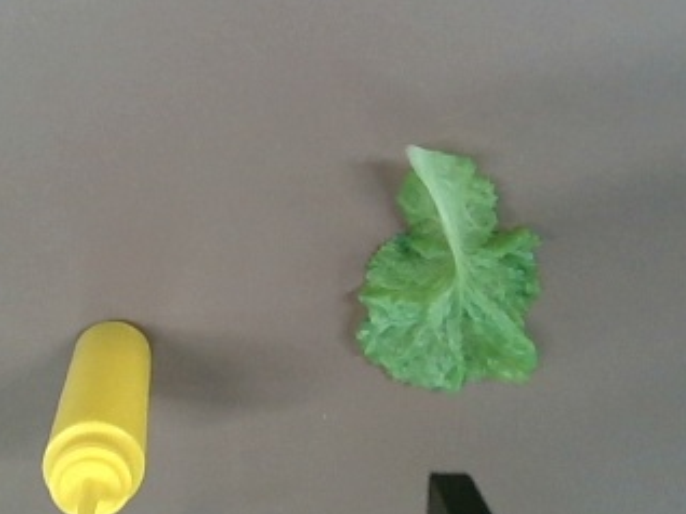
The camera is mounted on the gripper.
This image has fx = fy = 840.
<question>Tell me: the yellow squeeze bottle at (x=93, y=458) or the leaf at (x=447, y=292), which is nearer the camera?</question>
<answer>the yellow squeeze bottle</answer>
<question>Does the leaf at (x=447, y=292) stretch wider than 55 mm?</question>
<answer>yes</answer>
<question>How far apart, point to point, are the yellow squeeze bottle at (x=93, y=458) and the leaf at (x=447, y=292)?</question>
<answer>9.1 in</answer>
